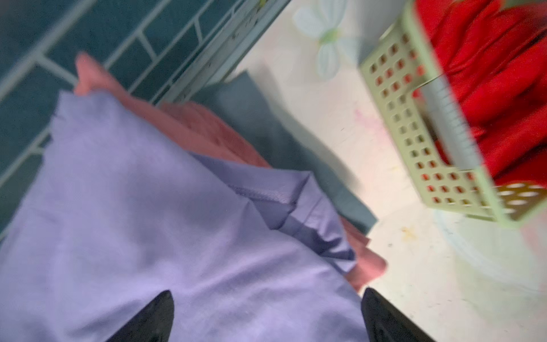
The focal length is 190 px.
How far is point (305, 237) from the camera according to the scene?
0.151 m

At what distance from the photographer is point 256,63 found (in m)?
0.223

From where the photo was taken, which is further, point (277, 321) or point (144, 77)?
point (144, 77)

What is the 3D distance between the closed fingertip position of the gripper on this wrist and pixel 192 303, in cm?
5.5

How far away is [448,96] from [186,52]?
0.890 ft

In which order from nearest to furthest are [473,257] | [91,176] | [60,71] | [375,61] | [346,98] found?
[91,176] < [60,71] < [375,61] < [346,98] < [473,257]

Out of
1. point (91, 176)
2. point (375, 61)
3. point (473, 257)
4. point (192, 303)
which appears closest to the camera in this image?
point (91, 176)

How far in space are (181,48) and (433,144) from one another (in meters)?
0.291

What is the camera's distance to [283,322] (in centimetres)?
12.9

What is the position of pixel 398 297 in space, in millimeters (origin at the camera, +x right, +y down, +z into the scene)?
(175, 142, 255)

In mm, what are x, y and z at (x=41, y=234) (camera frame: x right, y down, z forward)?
(-120, 25, 101)

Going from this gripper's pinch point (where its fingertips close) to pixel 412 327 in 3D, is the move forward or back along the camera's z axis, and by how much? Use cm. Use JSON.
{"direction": "back", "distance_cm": 2.8}

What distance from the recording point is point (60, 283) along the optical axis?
0.342 ft

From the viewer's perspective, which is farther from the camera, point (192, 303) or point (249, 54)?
point (249, 54)

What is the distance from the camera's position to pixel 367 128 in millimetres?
244

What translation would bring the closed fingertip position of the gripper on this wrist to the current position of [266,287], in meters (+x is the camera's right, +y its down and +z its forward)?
(0.000, 0.014, 0.032)

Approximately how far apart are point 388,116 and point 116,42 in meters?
0.285

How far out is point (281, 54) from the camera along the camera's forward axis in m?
0.227

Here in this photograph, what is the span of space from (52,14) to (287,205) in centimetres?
19.1

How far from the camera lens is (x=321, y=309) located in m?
0.134

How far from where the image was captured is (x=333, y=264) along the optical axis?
143 mm

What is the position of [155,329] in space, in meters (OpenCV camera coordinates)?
(-0.044, 0.054, 0.075)

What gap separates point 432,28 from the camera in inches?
9.12

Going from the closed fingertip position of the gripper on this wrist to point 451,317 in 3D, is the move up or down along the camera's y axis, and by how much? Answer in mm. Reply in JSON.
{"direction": "down", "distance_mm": 126}

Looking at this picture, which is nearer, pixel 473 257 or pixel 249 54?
pixel 249 54

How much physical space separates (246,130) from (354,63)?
0.177m

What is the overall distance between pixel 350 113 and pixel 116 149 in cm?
24.0
